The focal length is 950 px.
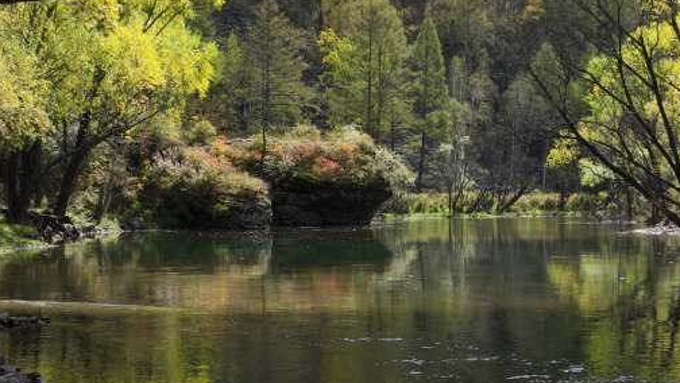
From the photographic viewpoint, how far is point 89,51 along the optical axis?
108 ft

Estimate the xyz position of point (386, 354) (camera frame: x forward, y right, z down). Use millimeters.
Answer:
(12846, 626, 2187)

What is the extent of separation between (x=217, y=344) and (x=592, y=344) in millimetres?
5305

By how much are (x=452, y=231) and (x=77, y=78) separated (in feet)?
78.1

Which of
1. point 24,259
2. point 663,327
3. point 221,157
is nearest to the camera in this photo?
point 663,327

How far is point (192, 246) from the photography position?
3631 centimetres

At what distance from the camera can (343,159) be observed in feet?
178

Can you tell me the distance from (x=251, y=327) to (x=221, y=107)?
205ft

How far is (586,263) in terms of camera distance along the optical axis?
90.1 ft

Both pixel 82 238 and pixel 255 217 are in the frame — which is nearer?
pixel 82 238

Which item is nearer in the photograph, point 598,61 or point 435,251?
point 435,251

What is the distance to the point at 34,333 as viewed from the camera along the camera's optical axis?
14452 millimetres

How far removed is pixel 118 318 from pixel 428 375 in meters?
6.80

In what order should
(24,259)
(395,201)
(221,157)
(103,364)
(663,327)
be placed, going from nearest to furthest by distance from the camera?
(103,364) < (663,327) < (24,259) < (221,157) < (395,201)

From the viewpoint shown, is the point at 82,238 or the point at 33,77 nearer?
the point at 33,77

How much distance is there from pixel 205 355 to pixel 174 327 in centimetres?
261

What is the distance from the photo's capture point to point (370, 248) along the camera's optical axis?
34.9 meters

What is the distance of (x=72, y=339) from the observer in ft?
46.1

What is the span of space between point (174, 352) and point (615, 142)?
1745 inches

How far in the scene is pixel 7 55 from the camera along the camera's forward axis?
28.9 m

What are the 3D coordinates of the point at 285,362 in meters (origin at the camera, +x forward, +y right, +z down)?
(12.27, -0.70, 2.19)

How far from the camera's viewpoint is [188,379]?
11.2 meters

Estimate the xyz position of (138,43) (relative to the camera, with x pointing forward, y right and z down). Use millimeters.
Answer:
(34461, -7268, -5324)
